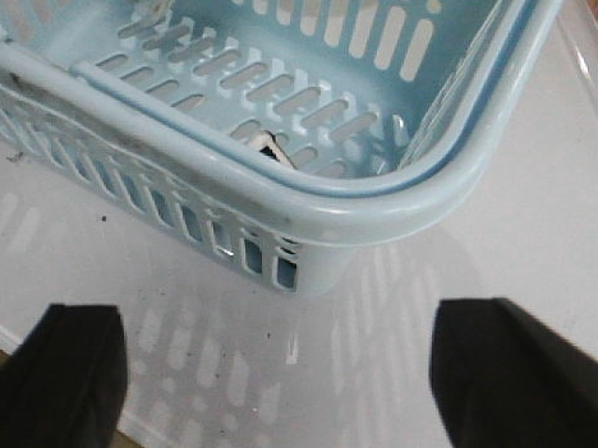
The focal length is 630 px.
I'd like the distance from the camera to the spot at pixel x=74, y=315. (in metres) Roughly 0.103 metres from the viewpoint.
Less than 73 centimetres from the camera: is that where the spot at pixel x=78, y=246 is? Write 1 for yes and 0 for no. 1
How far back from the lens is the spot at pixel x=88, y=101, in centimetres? About 20.9 centimetres from the camera.
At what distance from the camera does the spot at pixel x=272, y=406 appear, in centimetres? 35.4 centimetres from the camera.
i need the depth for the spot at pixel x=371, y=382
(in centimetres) I'd say 36.5 centimetres.
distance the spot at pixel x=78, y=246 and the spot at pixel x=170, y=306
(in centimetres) It comes to 7.0 centimetres.
